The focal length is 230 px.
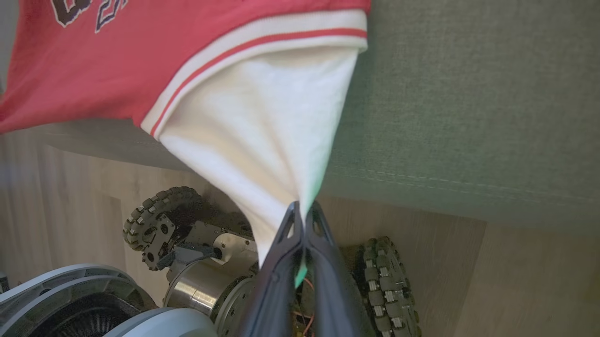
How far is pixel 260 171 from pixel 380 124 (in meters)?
0.077

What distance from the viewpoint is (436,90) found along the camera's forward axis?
120 millimetres

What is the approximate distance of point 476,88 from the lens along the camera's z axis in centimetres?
11.1

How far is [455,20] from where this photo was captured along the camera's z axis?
0.351 ft

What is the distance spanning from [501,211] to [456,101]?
69mm

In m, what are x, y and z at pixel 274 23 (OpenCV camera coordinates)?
(-0.012, -0.067, 0.106)

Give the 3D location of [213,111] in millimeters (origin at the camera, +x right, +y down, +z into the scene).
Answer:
(-48, -31, 127)

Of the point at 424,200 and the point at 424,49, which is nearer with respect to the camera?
the point at 424,49

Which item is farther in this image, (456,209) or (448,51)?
(456,209)

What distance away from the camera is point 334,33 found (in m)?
0.105

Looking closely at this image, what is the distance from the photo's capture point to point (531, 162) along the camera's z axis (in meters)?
0.110

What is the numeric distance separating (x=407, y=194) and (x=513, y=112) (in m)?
0.070

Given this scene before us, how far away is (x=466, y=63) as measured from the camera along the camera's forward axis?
11.0cm

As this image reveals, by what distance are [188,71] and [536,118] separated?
0.578 feet

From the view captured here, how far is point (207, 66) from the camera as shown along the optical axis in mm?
122

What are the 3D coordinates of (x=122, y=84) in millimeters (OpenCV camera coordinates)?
(-123, -58, 157)

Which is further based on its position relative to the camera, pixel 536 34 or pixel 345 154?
pixel 345 154

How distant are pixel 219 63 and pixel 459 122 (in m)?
0.128

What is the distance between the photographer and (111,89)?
0.161 metres

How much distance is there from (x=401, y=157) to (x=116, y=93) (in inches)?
7.74

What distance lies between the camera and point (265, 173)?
12.1 cm
